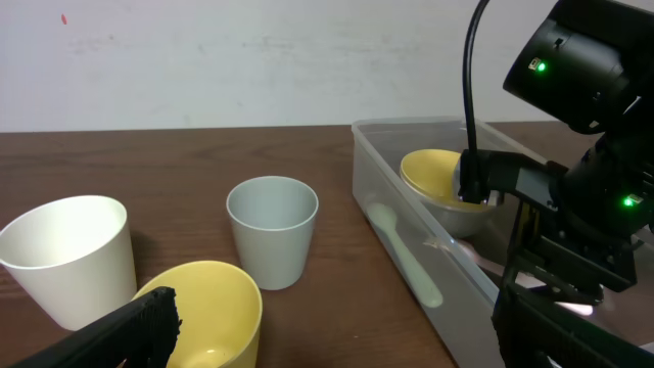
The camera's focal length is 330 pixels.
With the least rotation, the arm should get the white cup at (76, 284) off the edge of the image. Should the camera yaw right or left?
Right.

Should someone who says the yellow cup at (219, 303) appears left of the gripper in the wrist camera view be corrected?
No.

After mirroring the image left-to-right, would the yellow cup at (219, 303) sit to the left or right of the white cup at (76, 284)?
Left.

